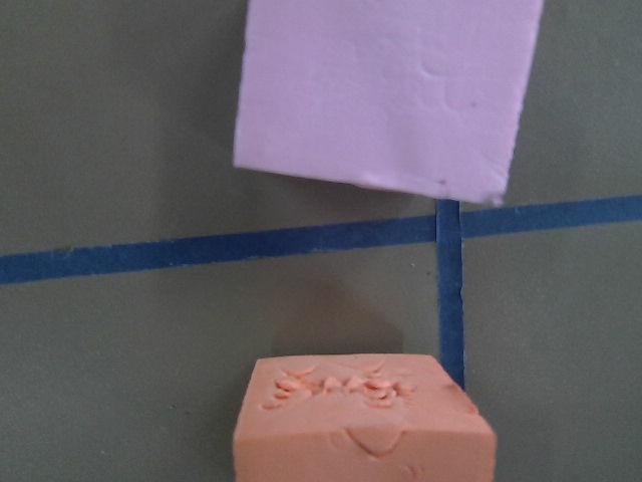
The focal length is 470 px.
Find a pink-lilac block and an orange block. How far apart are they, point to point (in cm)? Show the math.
Pink-lilac block: at (387, 91), depth ~ 10.3 cm
Orange block: at (365, 431), depth ~ 11.2 cm
Offset in the image plane ~ 7.9 cm
Depth offset = 11.2 - 10.3 = 0.9 cm
Total distance = sqrt(offset in the image plane**2 + depth offset**2) = sqrt(7.9**2 + 0.9**2) = 8.0 cm
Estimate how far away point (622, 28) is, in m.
0.164
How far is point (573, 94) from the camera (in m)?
0.166
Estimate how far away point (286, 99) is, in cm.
10.2
